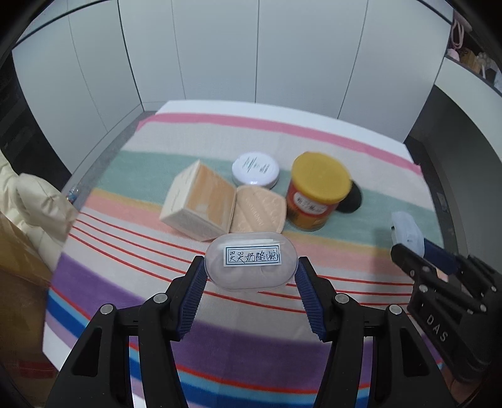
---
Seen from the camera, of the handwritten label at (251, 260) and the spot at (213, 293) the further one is the spot at (213, 293).
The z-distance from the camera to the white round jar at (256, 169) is 22.1 cm.
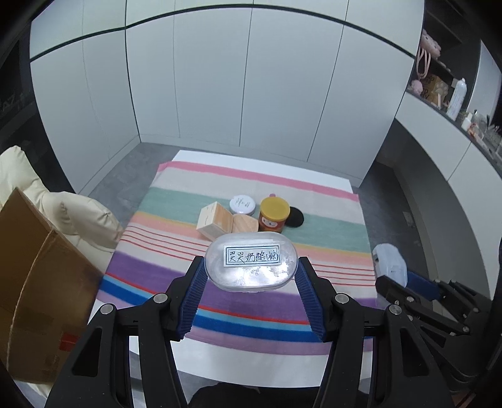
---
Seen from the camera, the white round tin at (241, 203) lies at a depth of 42.0 cm.
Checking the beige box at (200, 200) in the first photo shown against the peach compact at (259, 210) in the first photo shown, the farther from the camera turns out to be the peach compact.
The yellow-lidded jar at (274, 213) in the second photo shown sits 35.2 cm from the camera.
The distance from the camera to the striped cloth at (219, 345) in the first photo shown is 14.0 cm.
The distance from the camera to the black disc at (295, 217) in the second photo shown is 42.1 cm.
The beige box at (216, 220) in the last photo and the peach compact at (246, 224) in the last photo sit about 7.3 cm from each other.
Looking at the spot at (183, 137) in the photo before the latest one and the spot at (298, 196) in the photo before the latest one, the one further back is the spot at (183, 137) in the photo before the latest one.
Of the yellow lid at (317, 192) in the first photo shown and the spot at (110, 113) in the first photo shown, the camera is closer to the yellow lid at (317, 192) in the first photo shown.
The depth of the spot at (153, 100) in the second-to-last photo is 111.2 cm.
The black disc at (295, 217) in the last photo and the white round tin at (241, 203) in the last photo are 12.2 cm apart.
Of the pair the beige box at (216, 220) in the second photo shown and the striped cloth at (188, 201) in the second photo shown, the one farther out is the striped cloth.
